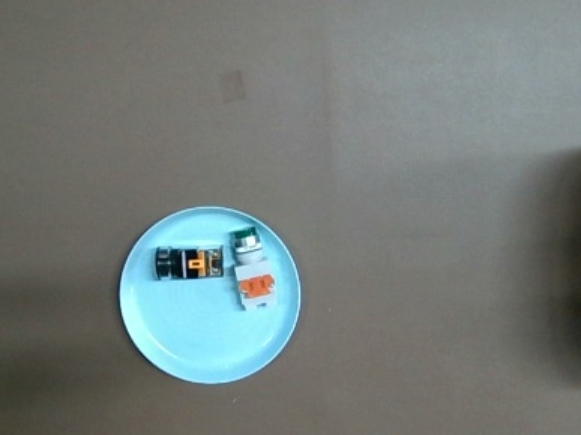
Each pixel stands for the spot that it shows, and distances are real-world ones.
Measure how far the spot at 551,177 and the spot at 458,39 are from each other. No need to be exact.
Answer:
171 millimeters
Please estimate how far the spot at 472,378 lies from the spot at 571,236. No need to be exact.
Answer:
181 millimeters
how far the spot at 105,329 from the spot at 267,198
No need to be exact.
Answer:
219 millimeters
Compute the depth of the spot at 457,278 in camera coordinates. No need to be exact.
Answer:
625 millimeters
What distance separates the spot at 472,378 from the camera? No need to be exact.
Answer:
635 millimeters
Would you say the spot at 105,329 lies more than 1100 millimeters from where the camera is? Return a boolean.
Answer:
False
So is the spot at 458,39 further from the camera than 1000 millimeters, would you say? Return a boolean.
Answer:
False
